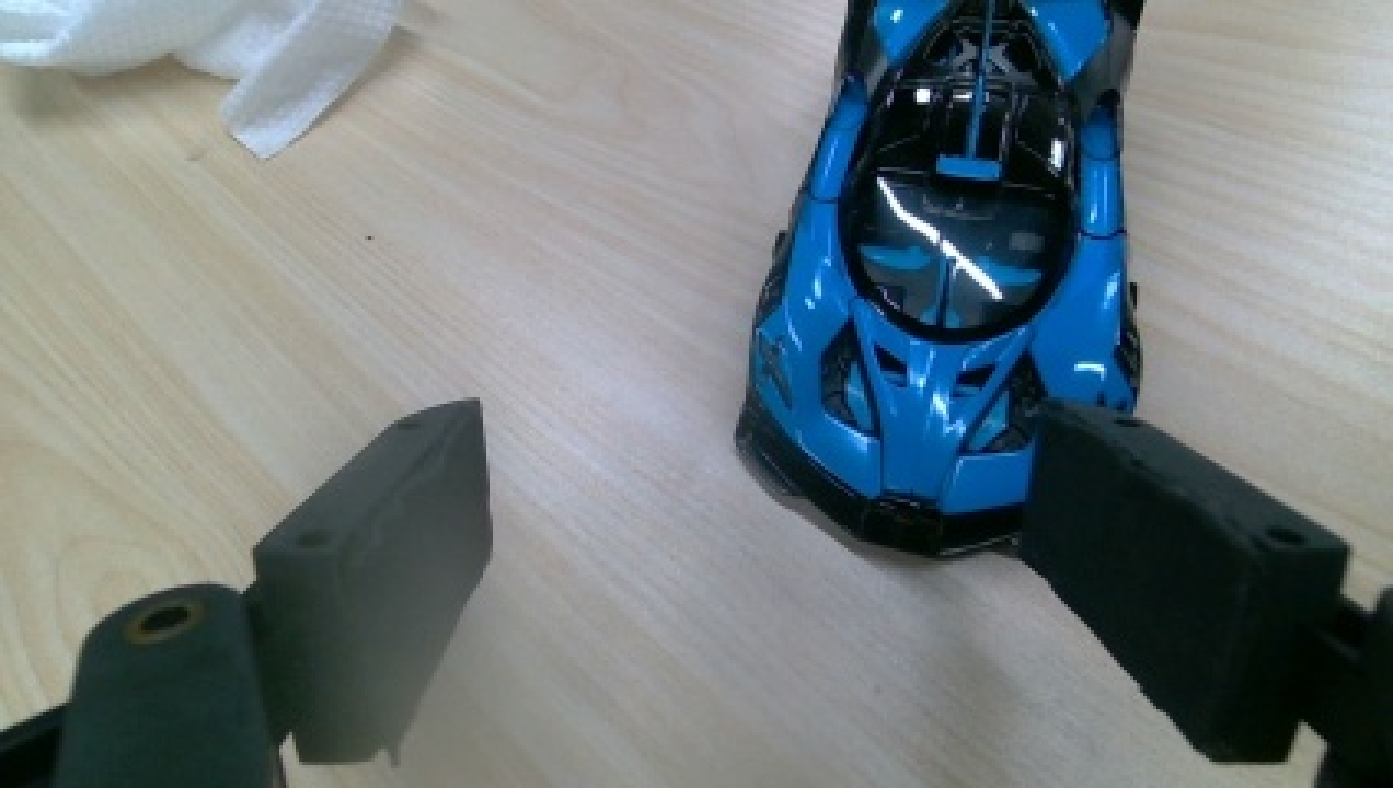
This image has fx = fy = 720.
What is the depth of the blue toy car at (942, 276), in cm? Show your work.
Actual span ≈ 6.5 cm
Endpoints: (771, 275), (1126, 278)
Span in the image = √((1126 − 771)² + (278 − 275)²) = 355 px
Depth = focal length × actual span ÷ span in the image = 720 × 6.5 ÷ 355 = 13.2 cm
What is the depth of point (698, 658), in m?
0.123
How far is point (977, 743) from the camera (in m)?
0.113
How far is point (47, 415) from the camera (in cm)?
16.6
